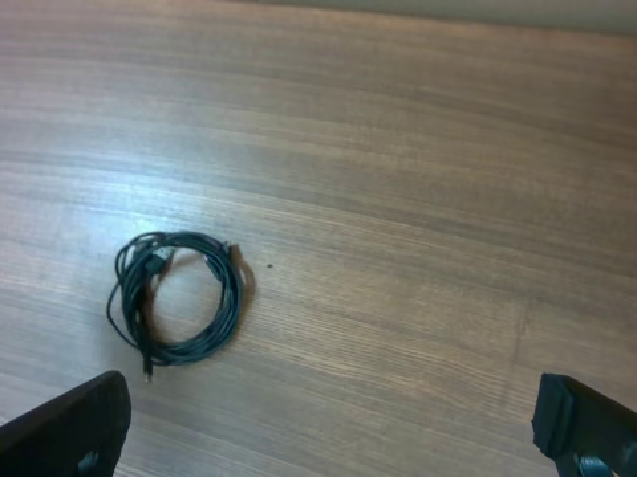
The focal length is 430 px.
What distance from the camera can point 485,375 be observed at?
0.364m

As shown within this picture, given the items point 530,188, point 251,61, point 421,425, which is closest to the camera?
point 421,425

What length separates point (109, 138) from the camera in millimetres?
499

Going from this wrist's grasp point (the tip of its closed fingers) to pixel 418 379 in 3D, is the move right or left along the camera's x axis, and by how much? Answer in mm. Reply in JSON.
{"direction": "right", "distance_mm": 84}

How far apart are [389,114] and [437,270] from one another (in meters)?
0.169

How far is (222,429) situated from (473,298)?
0.257 m

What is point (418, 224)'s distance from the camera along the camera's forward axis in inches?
16.05

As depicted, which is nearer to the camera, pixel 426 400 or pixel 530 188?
pixel 426 400

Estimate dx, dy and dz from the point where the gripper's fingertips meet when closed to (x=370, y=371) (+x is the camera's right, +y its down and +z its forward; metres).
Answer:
(0.043, 0.085, 0.288)

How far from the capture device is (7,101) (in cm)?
54.1

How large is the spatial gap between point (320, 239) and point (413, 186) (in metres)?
0.105

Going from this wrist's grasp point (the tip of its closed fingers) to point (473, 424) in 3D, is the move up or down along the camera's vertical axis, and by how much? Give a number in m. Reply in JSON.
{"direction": "down", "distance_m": 0.123}

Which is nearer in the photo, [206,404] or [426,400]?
[426,400]

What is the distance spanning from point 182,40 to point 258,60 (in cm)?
10.2

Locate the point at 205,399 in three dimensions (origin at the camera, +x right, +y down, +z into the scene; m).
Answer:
(-0.105, 0.150, 0.405)

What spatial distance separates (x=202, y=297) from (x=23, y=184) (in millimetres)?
264

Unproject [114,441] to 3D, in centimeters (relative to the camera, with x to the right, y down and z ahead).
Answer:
(-4.2, 4.2, 9.1)

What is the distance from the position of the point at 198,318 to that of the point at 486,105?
35.6cm

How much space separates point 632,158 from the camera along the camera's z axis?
385mm

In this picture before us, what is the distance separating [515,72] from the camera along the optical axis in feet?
1.401

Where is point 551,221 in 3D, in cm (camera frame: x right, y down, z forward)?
(21.5, -1.5, 38.5)

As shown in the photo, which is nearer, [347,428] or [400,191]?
[347,428]

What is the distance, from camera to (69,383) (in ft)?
1.426

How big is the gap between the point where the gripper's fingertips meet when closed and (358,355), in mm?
304

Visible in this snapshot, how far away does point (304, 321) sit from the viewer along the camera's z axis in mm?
405

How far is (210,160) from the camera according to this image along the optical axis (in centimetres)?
46.7

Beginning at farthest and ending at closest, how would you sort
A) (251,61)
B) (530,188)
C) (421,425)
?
(251,61) → (530,188) → (421,425)
